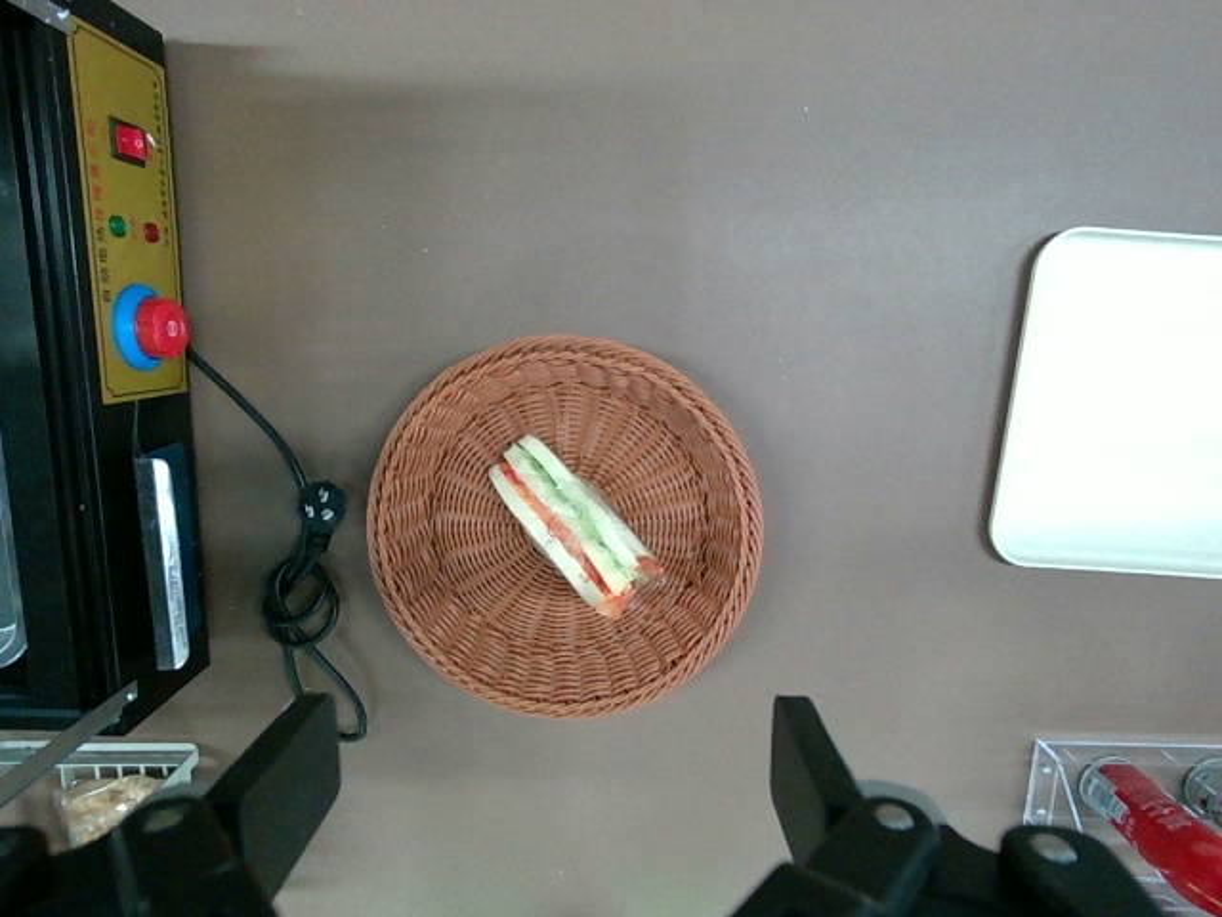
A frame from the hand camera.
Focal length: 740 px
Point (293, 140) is 0 centimetres above the tabletop.
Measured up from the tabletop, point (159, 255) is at 4 centimetres.
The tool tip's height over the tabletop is 43 centimetres.
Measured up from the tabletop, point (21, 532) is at 15 centimetres.
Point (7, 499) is 13 centimetres above the tabletop.
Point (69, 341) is 13 centimetres above the tabletop.
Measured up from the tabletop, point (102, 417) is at 12 centimetres.
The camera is 58 centimetres above the tabletop.
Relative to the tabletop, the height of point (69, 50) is 12 centimetres.
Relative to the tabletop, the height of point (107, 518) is 12 centimetres.
